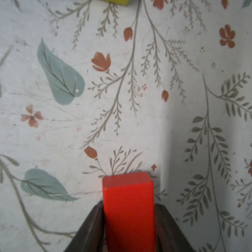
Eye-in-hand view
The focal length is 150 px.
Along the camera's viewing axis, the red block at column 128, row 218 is 8 centimetres out.
